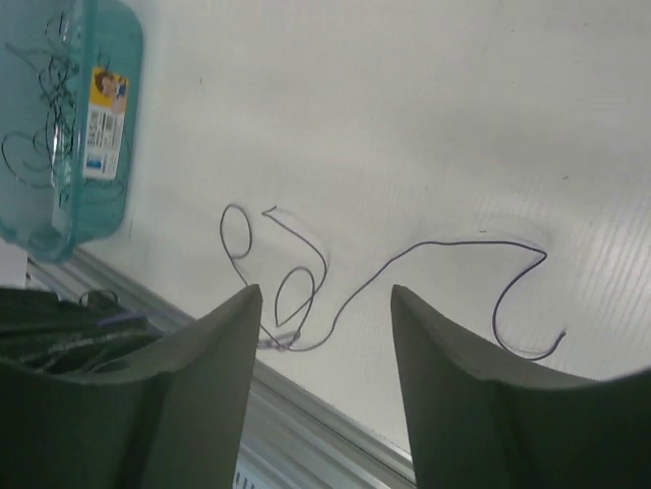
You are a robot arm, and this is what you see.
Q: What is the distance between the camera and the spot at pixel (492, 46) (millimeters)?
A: Its depth is about 299 millimeters.
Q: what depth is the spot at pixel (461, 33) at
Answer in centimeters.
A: About 31.0 centimeters.
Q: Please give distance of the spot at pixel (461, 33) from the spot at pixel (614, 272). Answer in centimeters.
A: That's roughly 21.1 centimeters.
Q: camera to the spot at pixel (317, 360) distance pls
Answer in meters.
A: It's 0.397 meters away.
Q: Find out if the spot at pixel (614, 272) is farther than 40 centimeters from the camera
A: No
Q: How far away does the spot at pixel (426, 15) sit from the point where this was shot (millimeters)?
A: The camera is 323 millimeters from the spot at pixel (426, 15).
